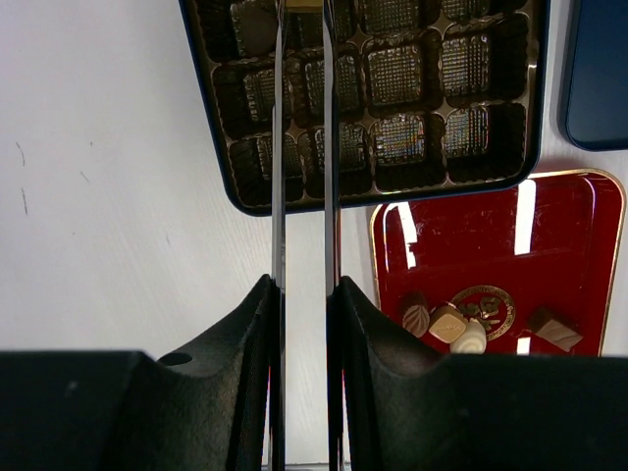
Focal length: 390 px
Is the surface at (451, 240) less than 0.2 m from the camera? Write 1 for yes and 0 for no. Answer: 0
What's nearer the camera in this picture, the surface at (419, 19) or the surface at (16, 235)? Answer: The surface at (419, 19)
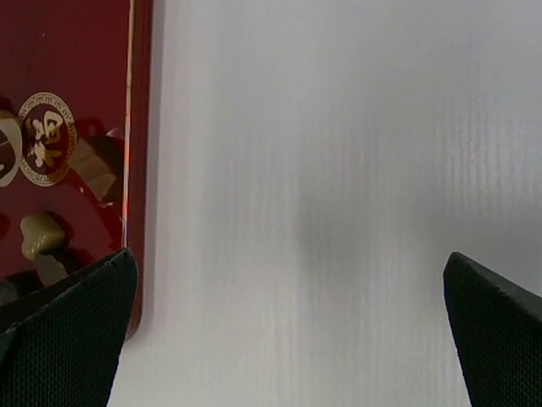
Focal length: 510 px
Is the surface at (177, 292) less than 0.1 m from the camera? Write 1 for yes and 0 for no. Answer: 0
What's nearer the camera in this picture, the surface at (377, 20) or the surface at (171, 283)? Answer: The surface at (377, 20)
